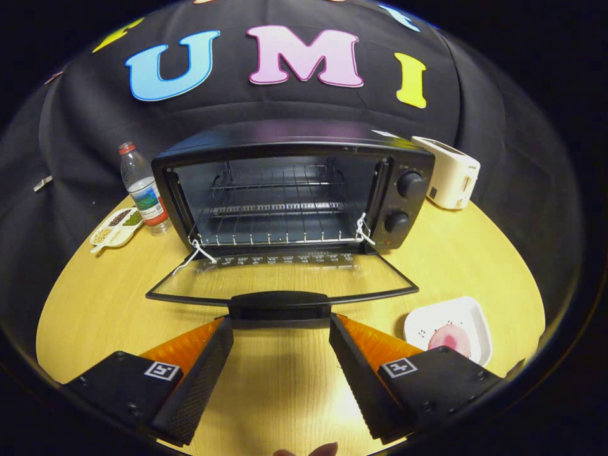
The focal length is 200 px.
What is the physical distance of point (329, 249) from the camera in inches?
12.42

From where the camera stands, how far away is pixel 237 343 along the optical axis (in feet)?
0.70

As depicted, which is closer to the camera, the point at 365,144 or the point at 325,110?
the point at 365,144

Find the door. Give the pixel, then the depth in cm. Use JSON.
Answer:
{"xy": [280, 278], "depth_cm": 30.0}

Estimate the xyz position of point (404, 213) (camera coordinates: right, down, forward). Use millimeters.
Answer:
(142, -23, 261)

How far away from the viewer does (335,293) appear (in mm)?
277

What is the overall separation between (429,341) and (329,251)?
22.7cm

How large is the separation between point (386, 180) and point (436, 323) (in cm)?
24.0

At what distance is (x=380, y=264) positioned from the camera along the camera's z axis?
12.50 inches

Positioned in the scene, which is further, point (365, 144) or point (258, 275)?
point (258, 275)

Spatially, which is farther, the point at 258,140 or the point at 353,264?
the point at 353,264

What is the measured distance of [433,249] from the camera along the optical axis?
1.107 feet

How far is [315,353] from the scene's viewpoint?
20.4 centimetres

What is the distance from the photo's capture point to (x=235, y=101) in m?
0.49

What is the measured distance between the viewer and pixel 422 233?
0.38 m

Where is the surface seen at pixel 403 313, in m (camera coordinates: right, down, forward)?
(0.146, 0.138, 0.241)

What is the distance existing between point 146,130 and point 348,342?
79.4 cm

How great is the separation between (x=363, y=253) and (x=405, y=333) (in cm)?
16.6
